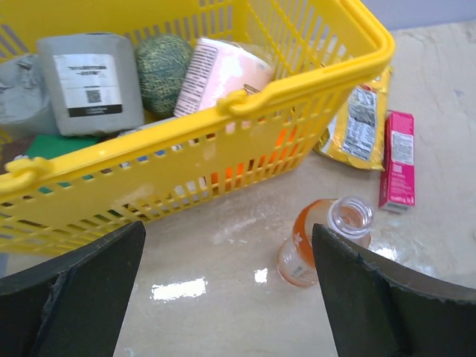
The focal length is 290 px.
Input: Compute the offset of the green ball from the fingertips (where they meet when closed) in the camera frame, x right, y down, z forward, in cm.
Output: [-9.8, -18.1, 24.5]
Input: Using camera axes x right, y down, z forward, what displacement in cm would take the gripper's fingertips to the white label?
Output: [-16.8, -13.8, 18.2]
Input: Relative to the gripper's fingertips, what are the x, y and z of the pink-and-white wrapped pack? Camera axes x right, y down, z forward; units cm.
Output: [-1.5, -15.2, 19.7]
